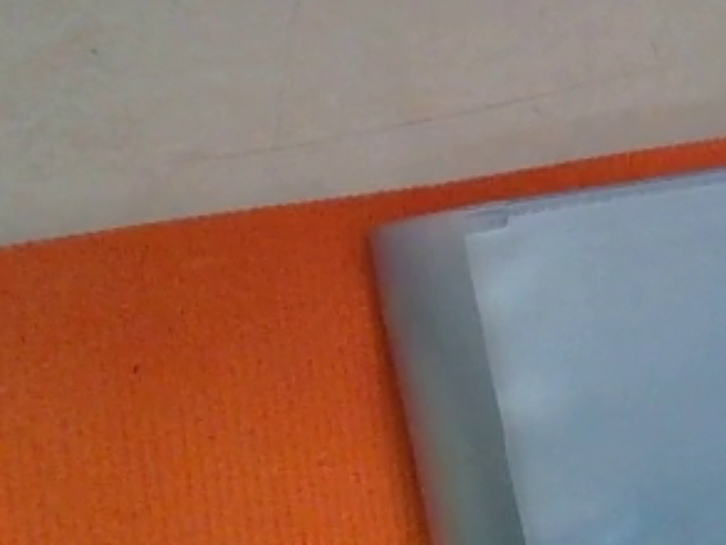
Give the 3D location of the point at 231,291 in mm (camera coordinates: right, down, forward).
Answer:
(-15, 2, 114)

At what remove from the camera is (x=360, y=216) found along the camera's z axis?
11.9 centimetres

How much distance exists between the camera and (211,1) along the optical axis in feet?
0.39

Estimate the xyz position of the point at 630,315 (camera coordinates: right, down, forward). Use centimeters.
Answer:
(3.2, 0.5, 11.3)

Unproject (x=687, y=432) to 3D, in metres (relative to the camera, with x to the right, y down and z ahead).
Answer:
(0.039, 0.019, 0.112)

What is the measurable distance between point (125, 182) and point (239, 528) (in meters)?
0.04

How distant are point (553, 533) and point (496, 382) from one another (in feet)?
0.06

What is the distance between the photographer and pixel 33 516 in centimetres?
10.7

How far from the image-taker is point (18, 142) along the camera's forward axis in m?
0.11

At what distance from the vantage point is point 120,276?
0.367ft

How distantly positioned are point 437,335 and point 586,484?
24 millimetres

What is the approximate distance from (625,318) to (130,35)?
0.07m

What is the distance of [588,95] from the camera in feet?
0.42

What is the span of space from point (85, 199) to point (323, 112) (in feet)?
0.10

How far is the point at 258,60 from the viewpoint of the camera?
0.12 metres

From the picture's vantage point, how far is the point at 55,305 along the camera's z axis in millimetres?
110

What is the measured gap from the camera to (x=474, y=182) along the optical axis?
0.12 metres
